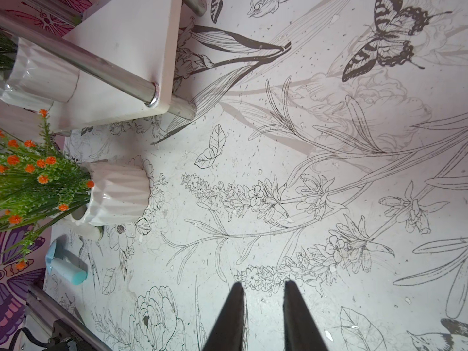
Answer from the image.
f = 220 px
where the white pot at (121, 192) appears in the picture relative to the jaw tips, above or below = above
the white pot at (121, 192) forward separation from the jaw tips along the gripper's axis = 8.5 inches
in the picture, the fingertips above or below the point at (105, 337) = above
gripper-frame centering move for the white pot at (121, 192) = left: 8.4 inches; down: 3.4 inches
